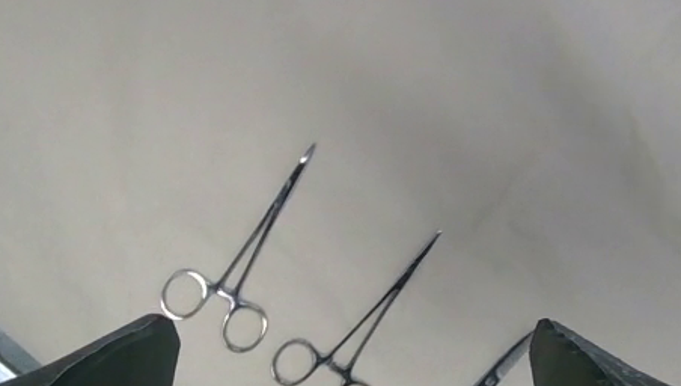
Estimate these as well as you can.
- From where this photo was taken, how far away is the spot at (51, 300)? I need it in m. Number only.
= 0.361
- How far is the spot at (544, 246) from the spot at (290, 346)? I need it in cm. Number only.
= 16.4
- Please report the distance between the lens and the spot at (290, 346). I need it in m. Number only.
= 0.372
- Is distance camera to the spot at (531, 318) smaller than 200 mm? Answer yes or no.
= no
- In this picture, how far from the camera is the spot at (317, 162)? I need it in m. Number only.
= 0.378
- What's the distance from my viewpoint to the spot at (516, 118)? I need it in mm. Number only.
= 390
